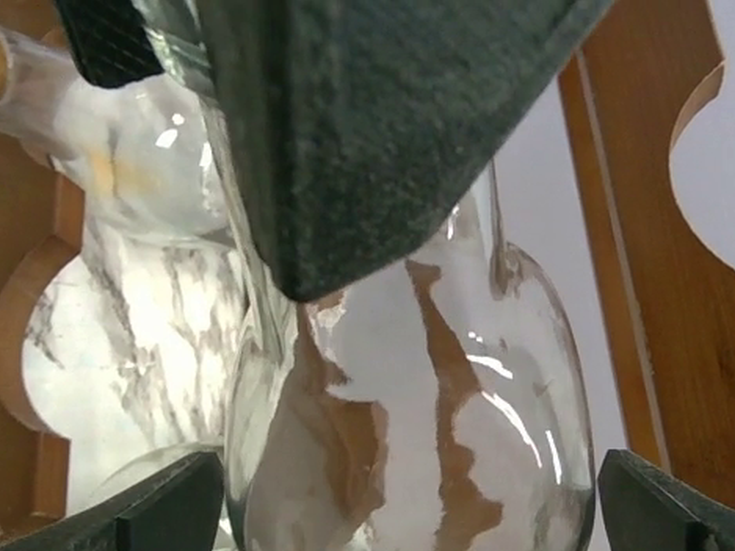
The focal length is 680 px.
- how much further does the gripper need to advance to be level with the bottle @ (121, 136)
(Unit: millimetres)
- 149 millimetres.
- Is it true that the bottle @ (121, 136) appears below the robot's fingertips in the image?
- No.
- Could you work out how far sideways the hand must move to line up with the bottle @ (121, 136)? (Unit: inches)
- Left: 4 inches.
